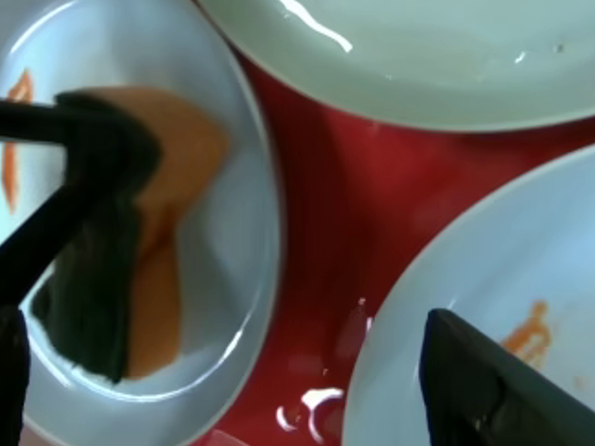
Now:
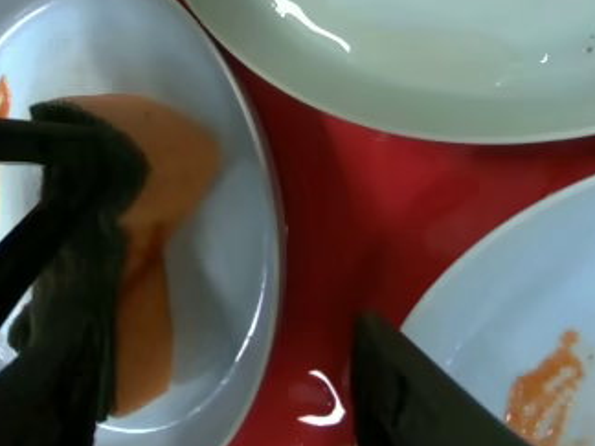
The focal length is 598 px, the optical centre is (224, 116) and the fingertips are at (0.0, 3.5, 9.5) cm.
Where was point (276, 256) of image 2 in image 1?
[277, 236]
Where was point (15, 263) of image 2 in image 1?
[44, 233]
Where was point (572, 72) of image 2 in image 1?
[544, 68]
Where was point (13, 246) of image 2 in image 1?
[44, 218]
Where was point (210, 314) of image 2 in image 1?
[215, 290]
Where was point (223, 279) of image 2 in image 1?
[228, 258]
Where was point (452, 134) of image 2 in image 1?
[437, 123]
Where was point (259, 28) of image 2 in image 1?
[266, 27]
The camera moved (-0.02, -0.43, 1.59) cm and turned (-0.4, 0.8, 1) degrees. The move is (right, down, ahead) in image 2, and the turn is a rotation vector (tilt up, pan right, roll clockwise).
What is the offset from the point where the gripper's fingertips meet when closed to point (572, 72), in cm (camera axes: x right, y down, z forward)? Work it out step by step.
Same point in image 1: (544, 68)
Lens distortion: small
Corrected for the turn = (544, 68) rotated by (0.4, -0.8, -1) degrees = (533, 59)
Parallax in x = 533 - 572 = -39 px
Pixels from centre = 533 - 224 = 309 px
Depth = (focal length × move right - pixels from centre × move ahead) / parallax = (598 × (-0.02) - 309 × 1.59) / (-39) = (-11.96 - 491.31) / (-39) = -503.27 / (-39) = 12.9 cm
Right of the camera = (x - centre x) × depth / focal length = (572 - 224) × 12.9 / 598 = 7.5 cm
Down from the camera = (y - centre y) × depth / focal length = (72 - 116) × 12.9 / 598 = -0.9 cm
From the fingertips = (right, down, depth) - fingertips = (7.5, -0.9, 12.9) - (0.0, 3.5, 9.5) = (7.5, -4.4, 3.4) cm
Between the fingers? no
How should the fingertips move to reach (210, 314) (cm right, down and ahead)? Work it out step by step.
Same point in image 1: (215, 290)
Lens distortion: small
Corrected for the turn = (215, 290) rotated by (0.4, -0.8, -1) degrees = (210, 286)
Parallax in y = 286 - 314 = -28 px
Pixels from centre = 286 - 116 = 170 px
Depth = (focal length × move down - pixels from centre × move ahead) / parallax = (598 × (-0.43) - 170 × 1.59) / (-28) = (-257.14 - 270.3) / (-28) = -527.44 / (-28) = 18.8 cm
Right of the camera = (x - centre x) × depth / focal length = (210 - 224) × 18.8 / 598 = -0.4 cm
Down from the camera = (y - centre y) × depth / focal length = (314 - 116) × 18.8 / 598 = 6.2 cm
From the fingertips = (right, down, depth) - fingertips = (-0.4, 6.2, 18.8) - (0.0, 3.5, 9.5) = (-0.4, 2.7, 9.3) cm
Between the fingers? no
